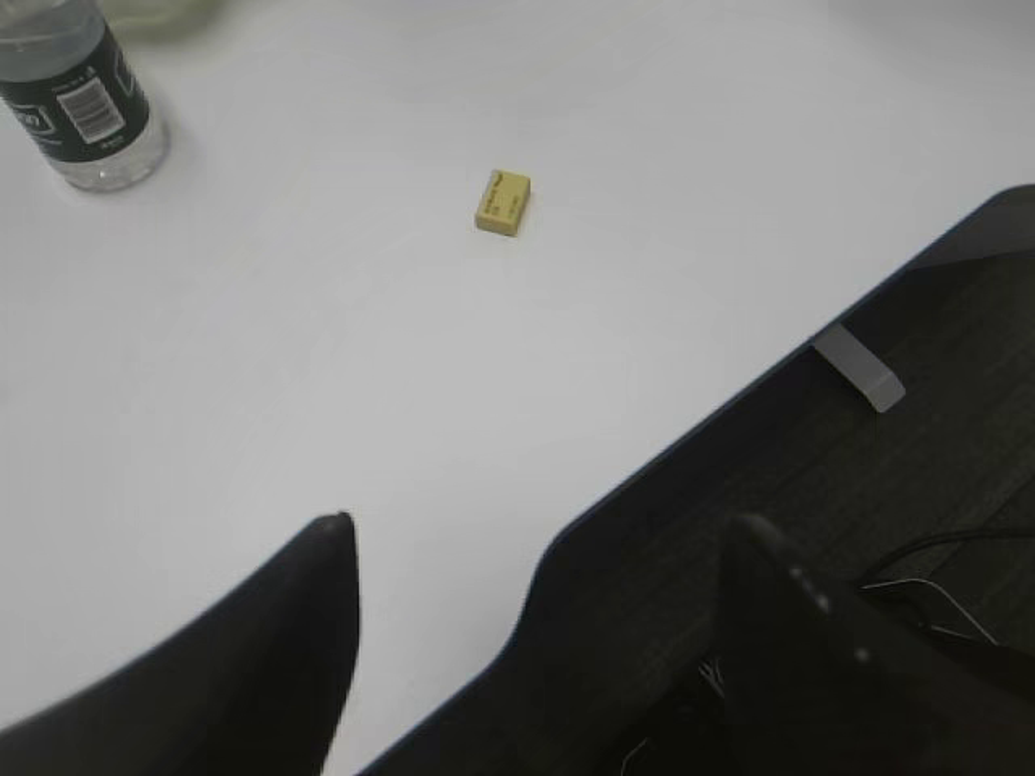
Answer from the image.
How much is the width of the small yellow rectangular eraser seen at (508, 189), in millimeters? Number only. 21
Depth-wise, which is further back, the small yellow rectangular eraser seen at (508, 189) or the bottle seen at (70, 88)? small yellow rectangular eraser
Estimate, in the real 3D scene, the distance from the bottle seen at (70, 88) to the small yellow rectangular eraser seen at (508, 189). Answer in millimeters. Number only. 200
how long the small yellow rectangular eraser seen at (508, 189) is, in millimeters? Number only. 33
